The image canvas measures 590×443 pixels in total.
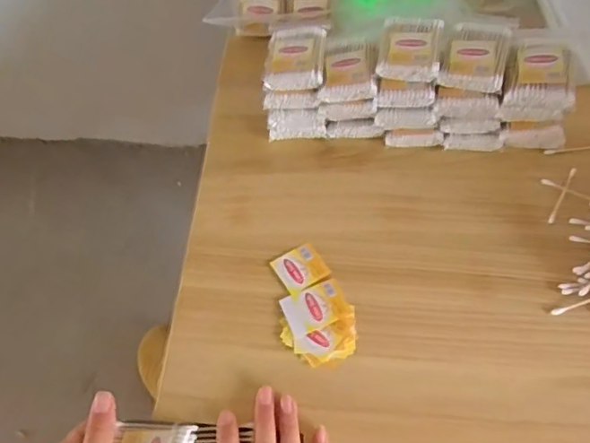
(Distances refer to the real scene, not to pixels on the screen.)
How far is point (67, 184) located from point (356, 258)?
84.5 cm

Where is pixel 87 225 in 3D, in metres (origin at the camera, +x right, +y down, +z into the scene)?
(-0.412, 0.008, 1.064)

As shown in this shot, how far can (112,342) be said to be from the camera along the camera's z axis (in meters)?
0.972

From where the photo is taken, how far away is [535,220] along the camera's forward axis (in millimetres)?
502

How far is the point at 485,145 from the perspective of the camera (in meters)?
0.542

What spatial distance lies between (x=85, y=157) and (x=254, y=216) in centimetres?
75.4

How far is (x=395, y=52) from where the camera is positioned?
511mm

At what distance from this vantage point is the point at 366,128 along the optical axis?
21.70 inches

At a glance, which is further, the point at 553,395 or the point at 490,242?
the point at 490,242

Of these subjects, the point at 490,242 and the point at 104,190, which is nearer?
the point at 490,242

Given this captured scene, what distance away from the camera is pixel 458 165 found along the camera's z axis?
535 millimetres

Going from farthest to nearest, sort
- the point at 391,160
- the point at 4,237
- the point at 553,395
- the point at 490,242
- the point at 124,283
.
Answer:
the point at 4,237
the point at 124,283
the point at 391,160
the point at 490,242
the point at 553,395

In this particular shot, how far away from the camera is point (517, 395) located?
42.3 centimetres

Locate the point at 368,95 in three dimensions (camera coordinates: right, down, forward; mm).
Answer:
(71, -121, 516)

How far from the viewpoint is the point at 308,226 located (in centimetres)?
51.2

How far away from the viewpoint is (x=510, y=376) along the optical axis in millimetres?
431

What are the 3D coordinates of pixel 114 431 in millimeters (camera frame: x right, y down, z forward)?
(-141, 164, 419)

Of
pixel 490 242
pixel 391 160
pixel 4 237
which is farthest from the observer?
pixel 4 237

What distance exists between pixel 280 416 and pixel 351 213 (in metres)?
0.200

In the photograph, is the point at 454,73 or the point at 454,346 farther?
the point at 454,73

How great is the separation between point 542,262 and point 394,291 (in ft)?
0.449

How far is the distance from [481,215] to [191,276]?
275 mm

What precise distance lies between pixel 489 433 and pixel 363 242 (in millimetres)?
189
